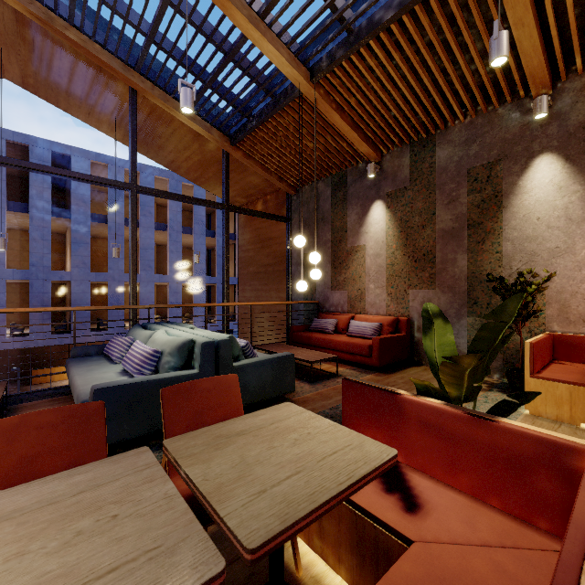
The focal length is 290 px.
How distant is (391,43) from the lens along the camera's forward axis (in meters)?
4.02

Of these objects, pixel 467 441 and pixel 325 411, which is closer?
pixel 467 441

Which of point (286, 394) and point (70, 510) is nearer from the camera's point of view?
point (70, 510)

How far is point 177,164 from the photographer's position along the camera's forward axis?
28.3 feet

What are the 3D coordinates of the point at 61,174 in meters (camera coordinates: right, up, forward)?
(-3.93, 2.01, 4.98)

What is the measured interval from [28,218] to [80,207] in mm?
3217

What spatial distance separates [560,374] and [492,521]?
300 centimetres

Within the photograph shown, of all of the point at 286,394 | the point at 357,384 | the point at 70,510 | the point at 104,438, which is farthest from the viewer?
the point at 286,394

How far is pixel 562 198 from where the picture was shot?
3.95m

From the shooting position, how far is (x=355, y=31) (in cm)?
407

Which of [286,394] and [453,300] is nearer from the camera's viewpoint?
[286,394]

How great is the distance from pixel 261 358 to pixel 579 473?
2.72 meters

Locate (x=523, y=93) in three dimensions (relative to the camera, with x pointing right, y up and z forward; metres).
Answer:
(3.33, 2.87, 4.22)

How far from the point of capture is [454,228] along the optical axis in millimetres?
4992

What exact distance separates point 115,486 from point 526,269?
482cm

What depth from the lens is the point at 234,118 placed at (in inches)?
265

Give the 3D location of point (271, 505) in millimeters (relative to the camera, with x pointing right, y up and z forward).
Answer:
(-58, -578, 792)

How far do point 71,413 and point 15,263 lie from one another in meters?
28.9

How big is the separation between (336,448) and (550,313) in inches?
178

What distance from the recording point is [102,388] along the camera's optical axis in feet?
7.72

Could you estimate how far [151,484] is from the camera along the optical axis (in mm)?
879

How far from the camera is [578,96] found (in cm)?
384

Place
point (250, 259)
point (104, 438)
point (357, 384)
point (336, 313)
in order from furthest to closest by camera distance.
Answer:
1. point (250, 259)
2. point (336, 313)
3. point (357, 384)
4. point (104, 438)
